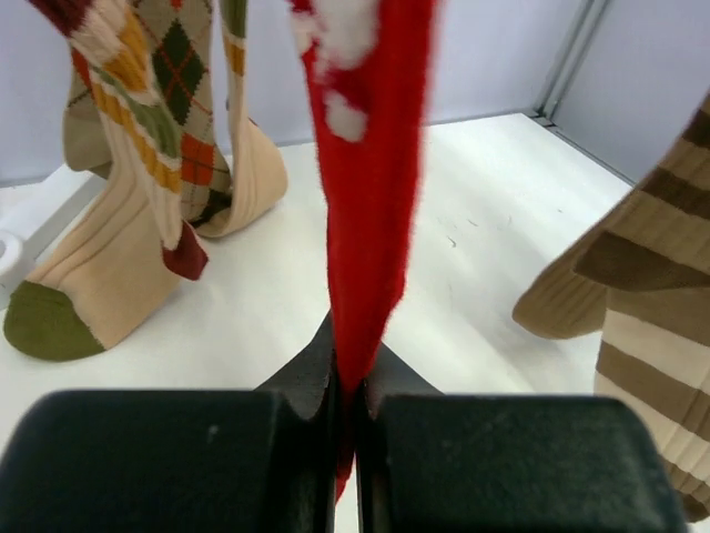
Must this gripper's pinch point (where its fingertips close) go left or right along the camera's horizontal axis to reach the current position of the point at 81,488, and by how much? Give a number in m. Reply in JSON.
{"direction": "left", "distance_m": 0.016}

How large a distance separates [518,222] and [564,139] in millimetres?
303

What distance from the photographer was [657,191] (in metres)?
0.175

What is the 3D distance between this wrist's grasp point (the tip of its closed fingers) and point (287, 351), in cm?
15.6

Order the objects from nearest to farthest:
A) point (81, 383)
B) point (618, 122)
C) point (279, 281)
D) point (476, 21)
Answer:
point (81, 383) < point (279, 281) < point (476, 21) < point (618, 122)

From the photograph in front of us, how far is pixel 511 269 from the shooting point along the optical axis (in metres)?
0.388

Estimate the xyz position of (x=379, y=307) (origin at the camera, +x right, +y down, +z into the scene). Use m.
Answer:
(0.004, 0.006, 0.070)

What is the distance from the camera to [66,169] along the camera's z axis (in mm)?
367

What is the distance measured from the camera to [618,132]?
620 millimetres

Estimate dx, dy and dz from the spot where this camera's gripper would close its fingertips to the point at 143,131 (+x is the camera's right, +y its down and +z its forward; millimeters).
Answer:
(-88, -77, 36)

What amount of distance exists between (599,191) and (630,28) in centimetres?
24.9

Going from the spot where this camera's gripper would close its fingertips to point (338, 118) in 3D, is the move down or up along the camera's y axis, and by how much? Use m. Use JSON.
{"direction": "up", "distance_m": 0.035}

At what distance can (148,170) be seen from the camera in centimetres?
20.3

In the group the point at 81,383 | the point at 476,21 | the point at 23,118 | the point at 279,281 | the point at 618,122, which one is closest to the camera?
the point at 81,383

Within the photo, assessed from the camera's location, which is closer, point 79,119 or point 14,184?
point 79,119

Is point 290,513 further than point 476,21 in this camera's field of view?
No

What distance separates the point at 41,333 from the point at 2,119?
0.221 metres

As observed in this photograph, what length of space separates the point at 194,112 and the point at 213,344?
148mm

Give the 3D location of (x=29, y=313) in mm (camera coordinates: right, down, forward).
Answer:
(-206, 28, 272)

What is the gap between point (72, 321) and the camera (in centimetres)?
27.6

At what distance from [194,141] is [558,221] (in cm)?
36.3

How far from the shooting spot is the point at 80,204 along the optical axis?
0.361 metres

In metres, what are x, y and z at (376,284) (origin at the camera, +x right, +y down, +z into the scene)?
(0.003, 0.002, 0.067)

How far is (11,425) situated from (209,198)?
0.183 m

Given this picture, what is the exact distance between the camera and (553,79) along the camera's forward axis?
66.7 centimetres

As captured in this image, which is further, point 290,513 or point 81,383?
point 81,383

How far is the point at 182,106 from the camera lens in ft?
0.837
